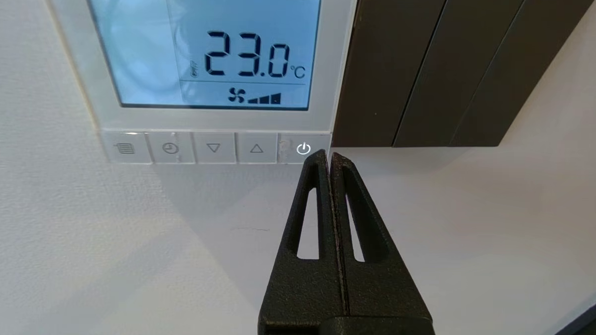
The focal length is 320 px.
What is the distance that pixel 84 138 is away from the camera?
130mm

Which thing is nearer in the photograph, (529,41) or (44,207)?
(529,41)

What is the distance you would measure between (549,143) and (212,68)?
16.6 centimetres

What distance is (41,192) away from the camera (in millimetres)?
144

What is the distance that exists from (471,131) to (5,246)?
0.756 feet

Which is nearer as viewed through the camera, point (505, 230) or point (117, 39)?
point (117, 39)

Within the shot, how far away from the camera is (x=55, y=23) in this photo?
88mm

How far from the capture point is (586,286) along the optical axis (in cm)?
26.5

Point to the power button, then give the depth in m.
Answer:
[303, 149], 0.124 m

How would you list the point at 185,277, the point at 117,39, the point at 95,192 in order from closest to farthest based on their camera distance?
the point at 117,39
the point at 95,192
the point at 185,277

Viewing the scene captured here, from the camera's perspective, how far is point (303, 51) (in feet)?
0.331

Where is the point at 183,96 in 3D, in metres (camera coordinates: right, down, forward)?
(-0.038, -0.023, 0.107)

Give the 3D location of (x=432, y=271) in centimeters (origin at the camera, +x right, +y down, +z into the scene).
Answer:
(9.4, 7.3, 22.2)

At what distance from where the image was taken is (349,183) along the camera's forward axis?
0.114 m

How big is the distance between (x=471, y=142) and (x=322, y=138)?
0.071m

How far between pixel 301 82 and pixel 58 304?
210 mm

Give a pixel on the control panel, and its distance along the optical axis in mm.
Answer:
(212, 63), 101 mm

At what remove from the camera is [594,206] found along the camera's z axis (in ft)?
0.636

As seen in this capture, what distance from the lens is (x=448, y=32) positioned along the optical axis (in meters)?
0.106
